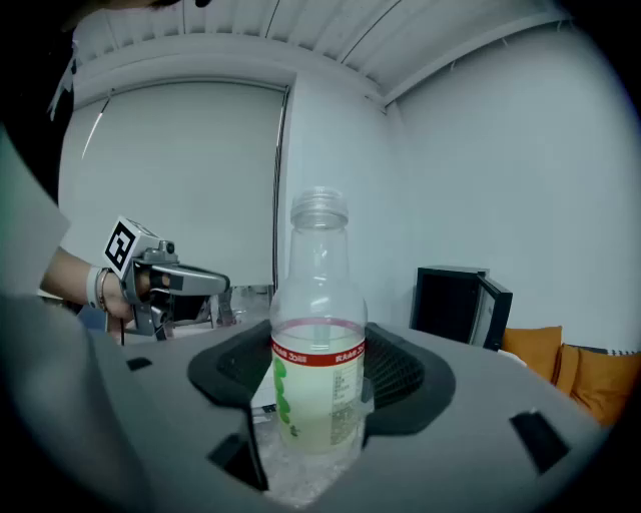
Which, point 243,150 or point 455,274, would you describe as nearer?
point 455,274

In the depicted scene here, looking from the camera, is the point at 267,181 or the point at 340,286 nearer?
the point at 340,286

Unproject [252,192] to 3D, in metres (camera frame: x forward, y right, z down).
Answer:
(0.908, -0.452, -0.401)

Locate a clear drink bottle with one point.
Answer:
(318,370)

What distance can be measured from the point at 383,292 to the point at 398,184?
98.3 centimetres

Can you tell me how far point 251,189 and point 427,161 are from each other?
139.9 centimetres

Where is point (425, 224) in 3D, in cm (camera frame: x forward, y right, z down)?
(109.2, 85.0, -23.7)

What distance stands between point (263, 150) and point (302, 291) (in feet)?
3.946

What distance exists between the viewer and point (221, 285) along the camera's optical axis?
0.178 m

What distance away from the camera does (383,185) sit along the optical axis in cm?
116.0

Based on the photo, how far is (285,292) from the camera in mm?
86

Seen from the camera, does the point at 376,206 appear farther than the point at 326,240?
Yes

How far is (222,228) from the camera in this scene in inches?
32.84

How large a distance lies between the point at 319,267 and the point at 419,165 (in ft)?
4.979

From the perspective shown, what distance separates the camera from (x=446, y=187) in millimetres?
913

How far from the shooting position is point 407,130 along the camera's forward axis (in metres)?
1.103

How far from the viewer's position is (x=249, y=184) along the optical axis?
89.6 centimetres

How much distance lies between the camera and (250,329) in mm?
75
